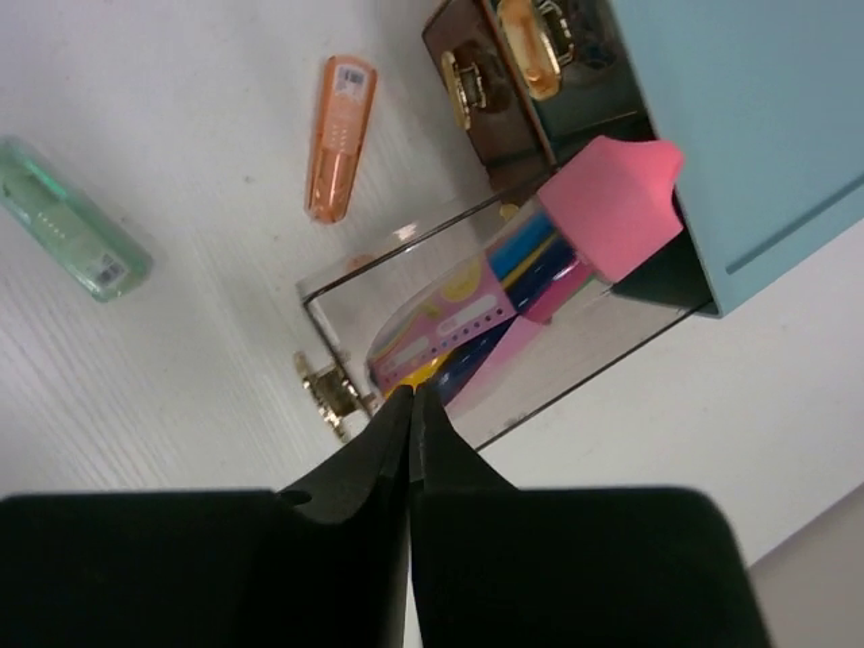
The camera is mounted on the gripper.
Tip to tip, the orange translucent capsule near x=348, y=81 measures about 86 millimetres.
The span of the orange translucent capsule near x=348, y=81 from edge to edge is 25 millimetres.
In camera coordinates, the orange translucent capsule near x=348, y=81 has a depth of 273 millimetres.
